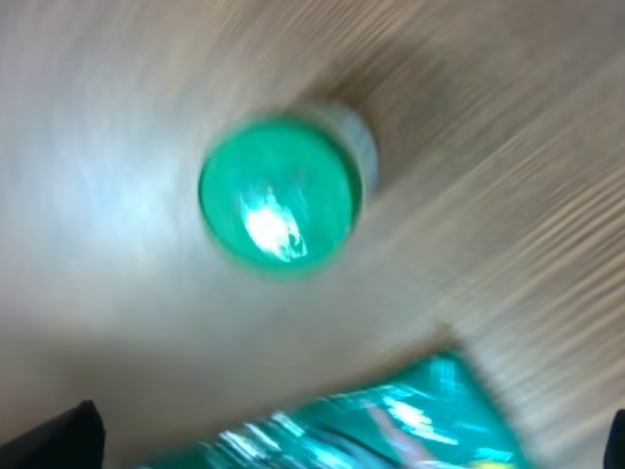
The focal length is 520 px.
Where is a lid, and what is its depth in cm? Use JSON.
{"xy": [279, 184], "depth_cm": 20.8}
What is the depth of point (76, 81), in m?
0.300
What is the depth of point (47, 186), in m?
0.327
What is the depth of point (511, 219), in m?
0.285
